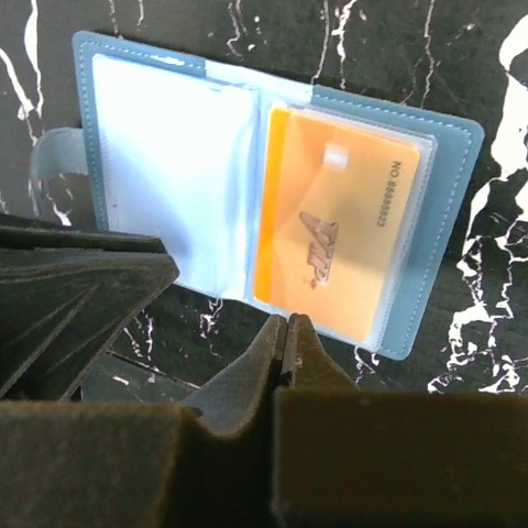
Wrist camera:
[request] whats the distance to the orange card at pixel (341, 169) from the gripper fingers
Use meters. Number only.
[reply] 0.059
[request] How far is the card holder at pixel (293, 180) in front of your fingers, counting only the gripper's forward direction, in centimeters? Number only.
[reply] 5.7
